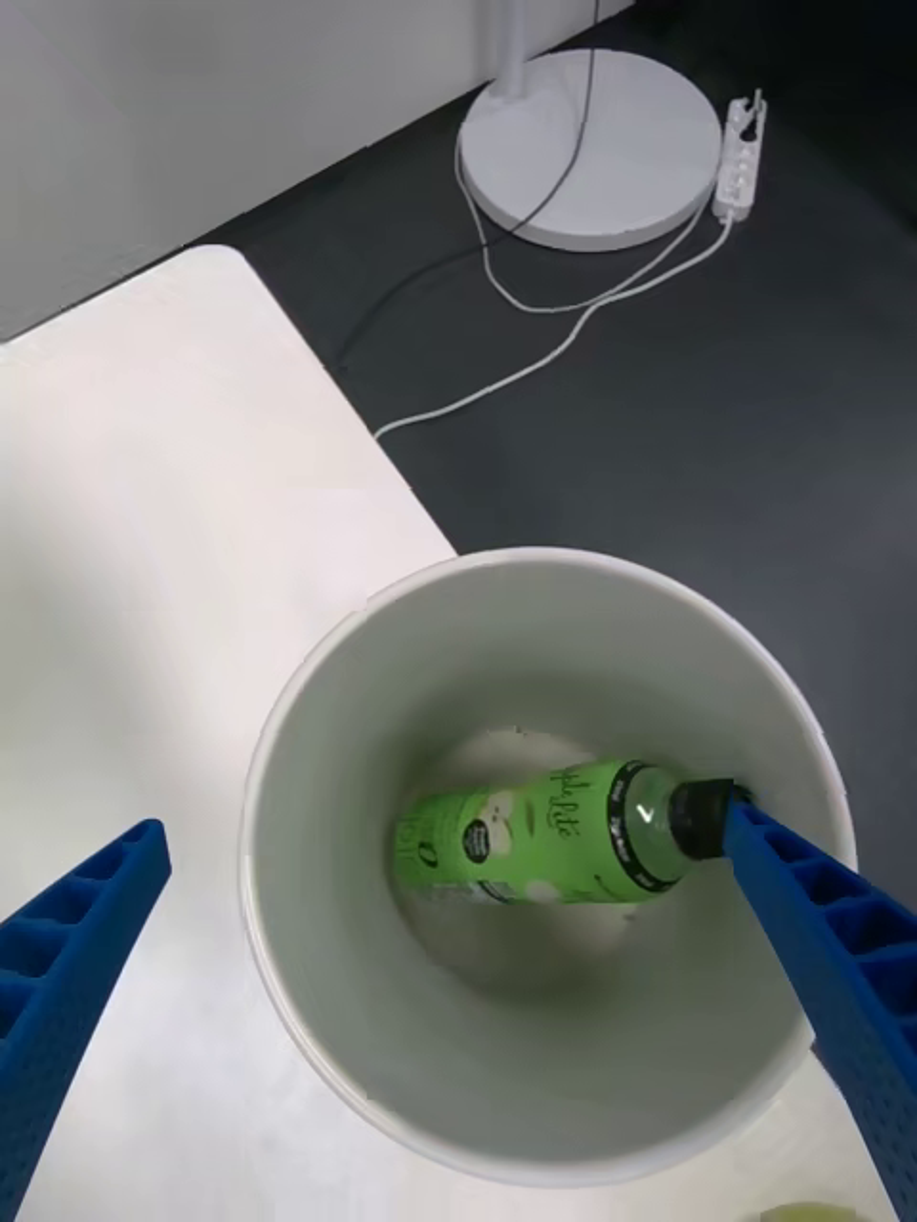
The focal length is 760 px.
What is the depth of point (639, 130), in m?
1.656
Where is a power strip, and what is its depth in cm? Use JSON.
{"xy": [740, 153], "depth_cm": 162.0}
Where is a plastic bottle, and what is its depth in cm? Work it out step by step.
Location: (545, 831)
Edge pixels: (572, 766), (572, 904)
Span in the image = 904 − 766 = 138 px
Physical span ≈ 5.9 cm
Distance from the camera = focal length × physical span / span in the image = 760 × 5.9 / 138 = 32.5 cm
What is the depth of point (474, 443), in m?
1.437
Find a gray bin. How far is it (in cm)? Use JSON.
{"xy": [327, 764], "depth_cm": 32.7}
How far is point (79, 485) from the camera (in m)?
0.583
